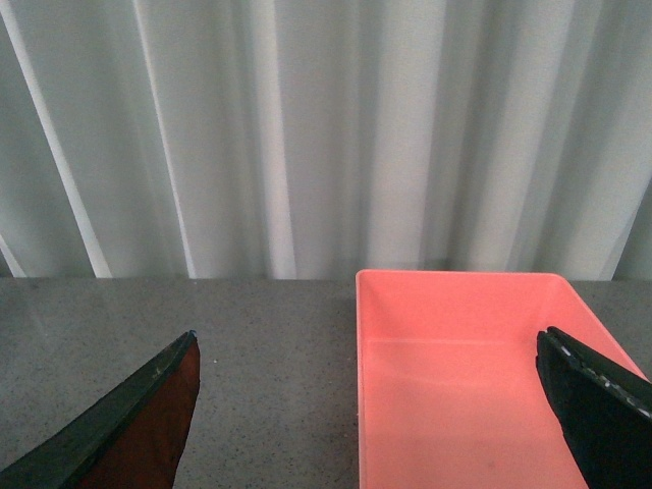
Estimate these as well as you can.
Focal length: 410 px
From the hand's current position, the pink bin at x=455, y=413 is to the right.
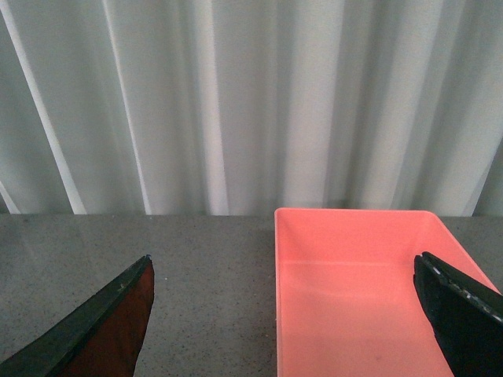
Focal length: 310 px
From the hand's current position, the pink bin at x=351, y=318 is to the right.
